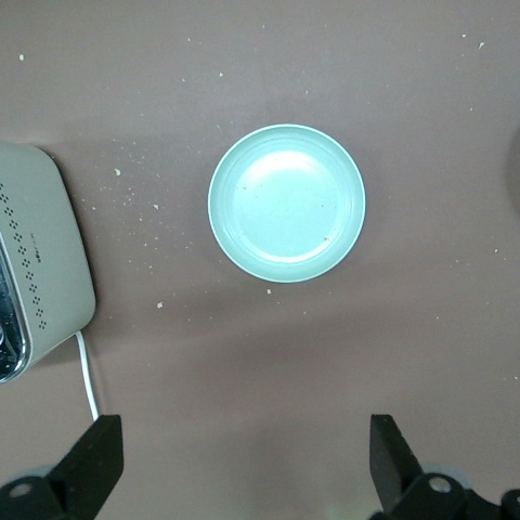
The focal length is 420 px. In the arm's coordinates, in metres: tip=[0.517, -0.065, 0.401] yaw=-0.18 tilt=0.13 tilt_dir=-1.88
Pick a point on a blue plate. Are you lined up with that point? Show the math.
Blue plate: at (286, 195)
Going straight down, the gripper lands at: (271, 245)
Offset right in the picture ≈ 0.021 m
Offset up in the picture ≈ 0.066 m
Picture right, in the arm's axes = (cos(yaw), sin(yaw)) = (cos(-0.18), sin(-0.18)) = (0.984, -0.179)
Picture up, in the arm's axes = (-sin(yaw), cos(yaw)) = (0.179, 0.984)
Move = offset right × picture right + offset up × picture up = 0.021 × (0.984, -0.179) + 0.066 × (0.179, 0.984) = (0.032, 0.061) m
New position = tip + move = (0.517, -0.065) + (0.032, 0.061) = (0.549, -0.004) m
Length of the move = √(0.032² + 0.061²) = 0.069 m
Lined up (within 0.02 m)? 0.069 ≥ 0.02, so no
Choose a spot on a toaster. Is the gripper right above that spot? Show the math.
Toaster: at (9, 293)
Going straight down, the gripper lands at: (271, 245)
Offset right in the picture ≈ -0.243 m
Offset up in the picture ≈ -0.011 m
Picture right, in the arm's axes = (cos(yaw), sin(yaw)) = (cos(-0.18), sin(-0.18)) = (0.984, -0.179)
Picture up, in the arm's axes = (-sin(yaw), cos(yaw)) = (0.179, 0.984)
Move = offset right × picture right + offset up × picture up = -0.243 × (0.984, -0.179) + (-0.011) × (0.179, 0.984) = (-0.241, 0.033) m
New position = tip + move = (0.517, -0.065) + (-0.241, 0.033) = (0.276, -0.032) m
Length of the move = √((-0.241)² + 0.033²) = 0.243 m
Lined up (within 0.02 m)? 0.243 ≥ 0.02, so no
